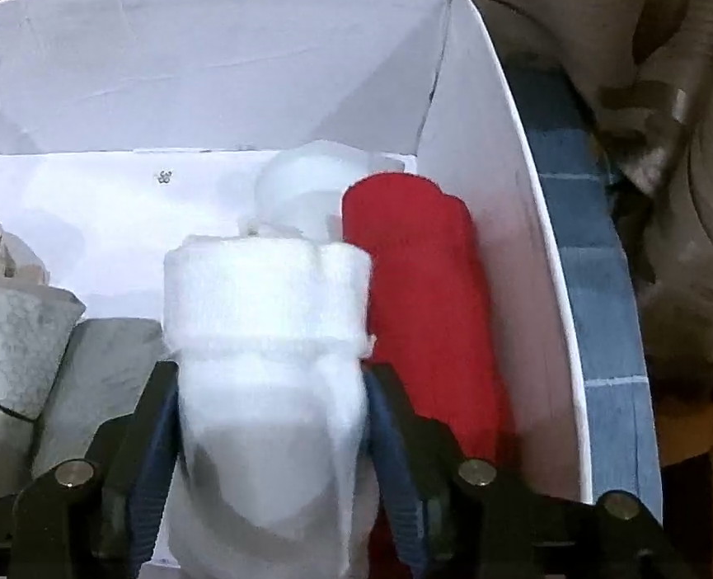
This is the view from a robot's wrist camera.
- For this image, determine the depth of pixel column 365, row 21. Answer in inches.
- 7.7 inches
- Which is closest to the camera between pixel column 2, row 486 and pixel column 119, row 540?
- pixel column 119, row 540
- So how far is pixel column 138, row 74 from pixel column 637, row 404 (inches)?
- 11.5 inches
